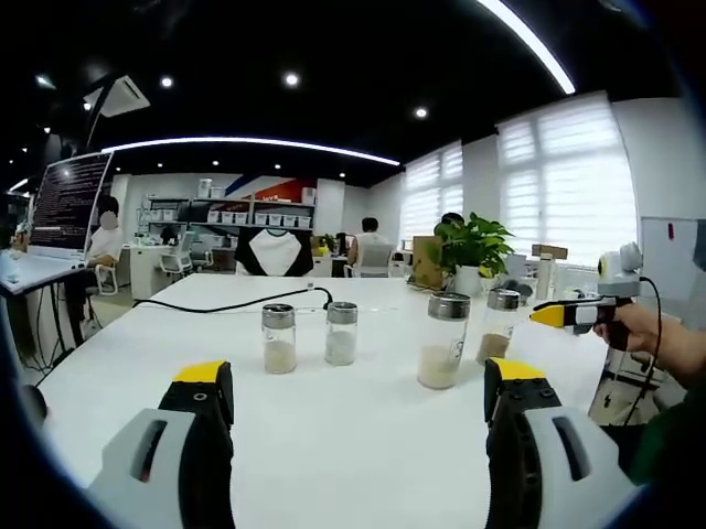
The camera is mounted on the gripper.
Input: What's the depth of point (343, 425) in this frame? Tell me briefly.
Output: Along the camera's viewing axis, point (343, 425) is 0.19 m out.
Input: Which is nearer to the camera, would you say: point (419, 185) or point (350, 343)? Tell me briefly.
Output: For point (419, 185) versus point (350, 343), closer to the camera is point (350, 343).
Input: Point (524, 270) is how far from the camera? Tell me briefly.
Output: From the lens, point (524, 270) is about 1.23 m away.
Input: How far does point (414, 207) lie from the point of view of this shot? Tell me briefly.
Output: The range from the camera to point (414, 207) is 4.08 m.
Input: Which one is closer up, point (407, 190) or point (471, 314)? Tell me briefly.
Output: Checking point (407, 190) against point (471, 314), the one with less depth is point (471, 314).
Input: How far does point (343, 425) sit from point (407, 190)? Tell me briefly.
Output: The segment joining point (407, 190) and point (343, 425) has a length of 4.47 m.
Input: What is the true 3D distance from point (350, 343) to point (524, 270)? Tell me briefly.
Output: The actual distance between point (350, 343) and point (524, 270) is close to 1.41 m.
